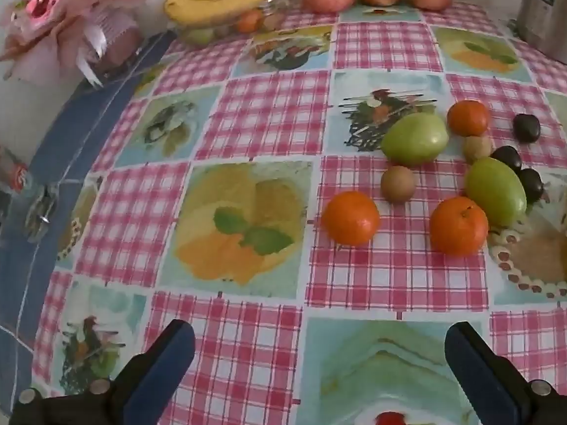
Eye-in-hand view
<question>Would the small tan round fruit @ <398, 183> make it through a 4 cm-wide passage? Yes or no?</question>
<answer>yes</answer>
<question>i need the depth for the small tan round fruit @ <398, 183>
Answer in cm.</question>
<answer>19.9</answer>
